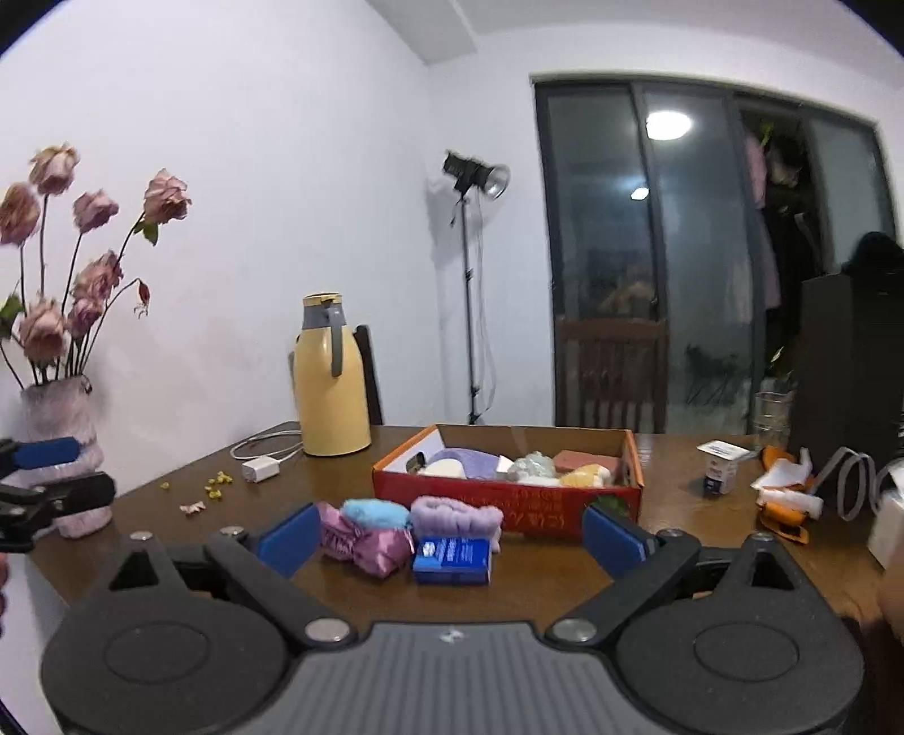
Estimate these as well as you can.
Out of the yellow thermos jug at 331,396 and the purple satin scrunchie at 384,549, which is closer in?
purple satin scrunchie
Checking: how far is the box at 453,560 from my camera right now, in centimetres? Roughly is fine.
40
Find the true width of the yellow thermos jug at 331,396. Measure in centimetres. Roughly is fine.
14
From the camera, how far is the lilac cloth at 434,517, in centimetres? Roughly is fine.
44
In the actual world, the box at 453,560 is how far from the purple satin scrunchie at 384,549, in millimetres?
70
